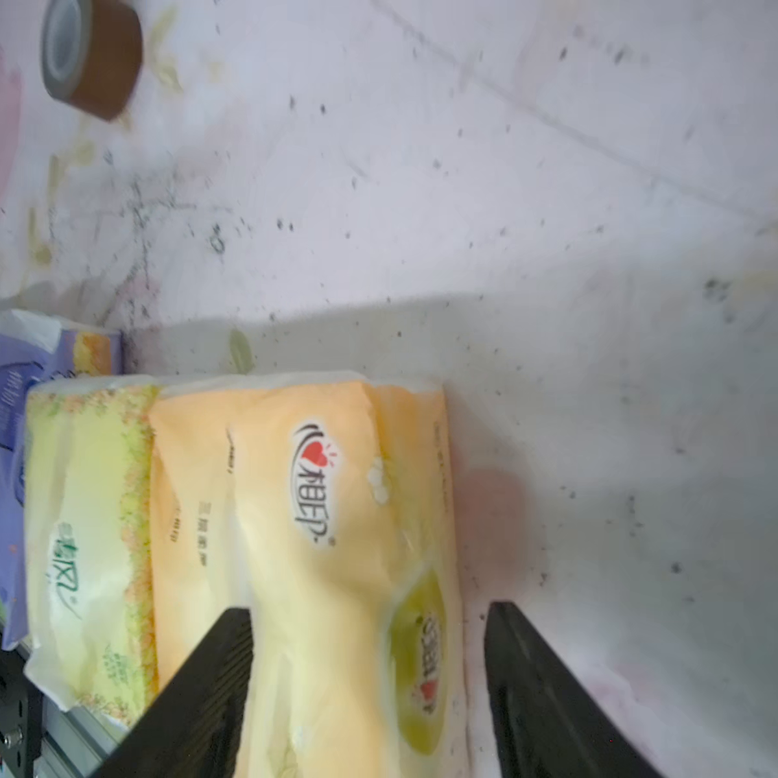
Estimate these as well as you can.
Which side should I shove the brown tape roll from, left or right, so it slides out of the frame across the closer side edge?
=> right
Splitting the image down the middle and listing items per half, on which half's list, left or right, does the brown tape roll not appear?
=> right
